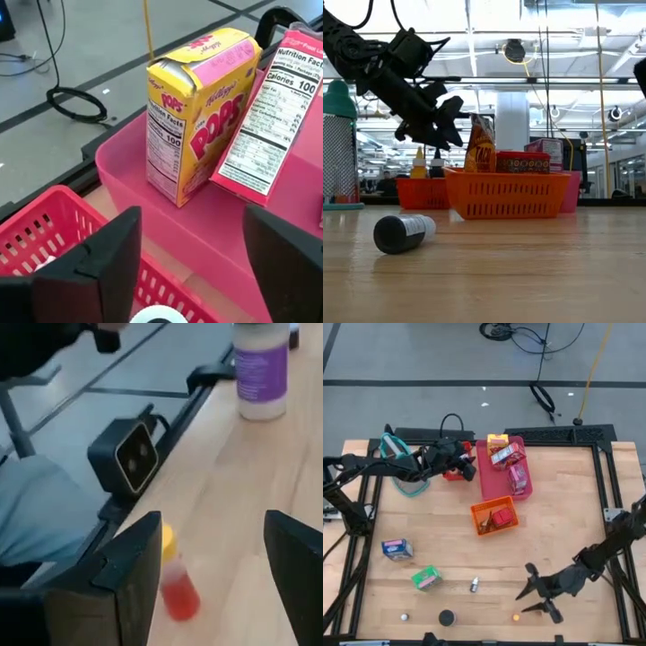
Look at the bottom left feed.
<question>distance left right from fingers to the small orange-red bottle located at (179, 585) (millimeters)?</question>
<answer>Left by 12 mm</answer>
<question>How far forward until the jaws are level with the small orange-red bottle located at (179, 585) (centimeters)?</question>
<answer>Approx. 3.9 cm</answer>
